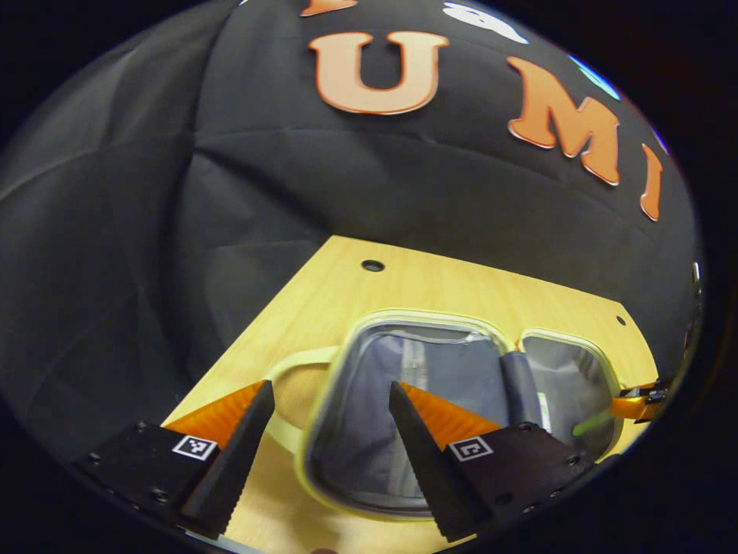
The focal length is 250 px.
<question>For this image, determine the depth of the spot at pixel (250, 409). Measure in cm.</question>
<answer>It's about 9.3 centimeters away.</answer>
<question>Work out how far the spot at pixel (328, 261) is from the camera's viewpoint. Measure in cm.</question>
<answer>Roughly 57.4 centimeters from the viewpoint.</answer>
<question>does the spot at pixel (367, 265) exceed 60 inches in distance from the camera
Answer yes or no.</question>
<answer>No</answer>
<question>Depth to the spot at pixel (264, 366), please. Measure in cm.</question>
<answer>That's 27.5 centimeters.</answer>
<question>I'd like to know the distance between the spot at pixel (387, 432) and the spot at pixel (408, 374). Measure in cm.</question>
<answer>Just about 8.9 centimeters.</answer>
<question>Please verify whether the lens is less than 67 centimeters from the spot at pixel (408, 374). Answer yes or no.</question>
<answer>Yes</answer>
